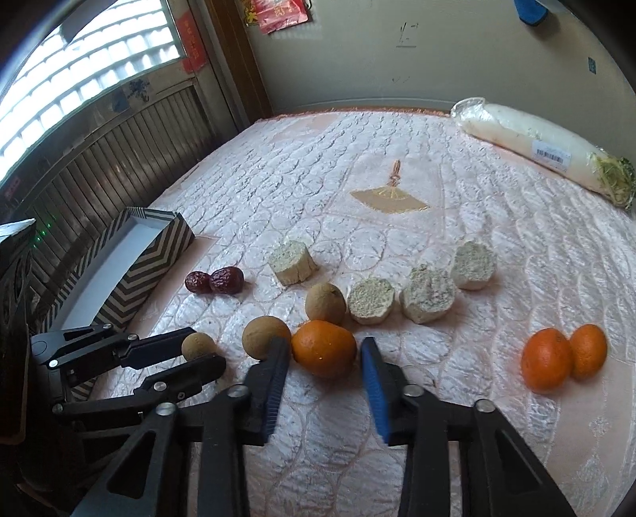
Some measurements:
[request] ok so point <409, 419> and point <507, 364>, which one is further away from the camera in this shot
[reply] Point <507, 364>.
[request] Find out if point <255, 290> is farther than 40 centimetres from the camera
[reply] No.
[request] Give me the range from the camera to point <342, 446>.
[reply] Roughly 10.0 centimetres.
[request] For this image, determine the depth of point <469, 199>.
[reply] Roughly 18.9 centimetres.
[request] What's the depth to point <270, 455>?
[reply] Roughly 10.3 centimetres.
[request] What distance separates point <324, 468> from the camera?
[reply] Roughly 9.5 centimetres.
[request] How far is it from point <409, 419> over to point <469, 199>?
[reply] Roughly 20.5 centimetres.
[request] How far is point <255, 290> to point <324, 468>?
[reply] Roughly 12.7 centimetres.
